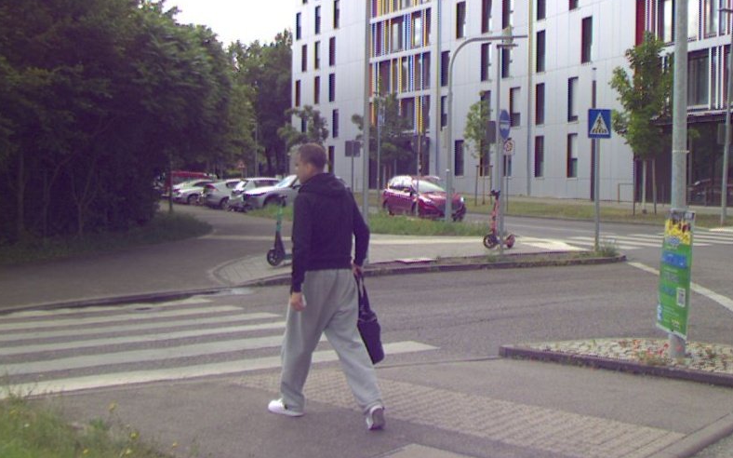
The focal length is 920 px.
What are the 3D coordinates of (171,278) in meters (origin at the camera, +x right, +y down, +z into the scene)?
(-3.20, 0.78, 15.16)

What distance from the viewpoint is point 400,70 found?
2534 inches

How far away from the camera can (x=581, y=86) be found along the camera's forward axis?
4676cm

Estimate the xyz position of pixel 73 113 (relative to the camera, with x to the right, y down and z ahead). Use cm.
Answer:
(-657, -250, 2049)

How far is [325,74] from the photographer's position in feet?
245

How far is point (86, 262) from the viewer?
17.4 meters

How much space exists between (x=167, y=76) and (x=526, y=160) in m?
35.8

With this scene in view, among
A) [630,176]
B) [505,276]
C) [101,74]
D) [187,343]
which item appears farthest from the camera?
[630,176]

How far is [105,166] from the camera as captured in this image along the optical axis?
22.2 metres

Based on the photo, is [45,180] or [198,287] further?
[45,180]

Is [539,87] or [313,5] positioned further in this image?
[313,5]

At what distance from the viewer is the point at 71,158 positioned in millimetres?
21326

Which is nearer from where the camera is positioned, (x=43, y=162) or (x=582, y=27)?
(x=43, y=162)

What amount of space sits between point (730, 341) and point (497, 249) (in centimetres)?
1015

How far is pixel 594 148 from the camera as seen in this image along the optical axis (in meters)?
43.0

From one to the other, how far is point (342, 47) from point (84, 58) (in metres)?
53.9

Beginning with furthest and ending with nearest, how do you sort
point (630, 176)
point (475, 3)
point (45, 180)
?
point (475, 3), point (630, 176), point (45, 180)

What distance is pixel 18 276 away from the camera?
15.1m

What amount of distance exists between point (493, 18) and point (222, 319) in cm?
4661

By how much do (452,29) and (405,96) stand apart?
7.68 m

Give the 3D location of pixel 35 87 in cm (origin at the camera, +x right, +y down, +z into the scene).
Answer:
(-645, -264, 1780)

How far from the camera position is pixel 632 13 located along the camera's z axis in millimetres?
42461

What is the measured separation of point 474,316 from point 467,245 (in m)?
9.43
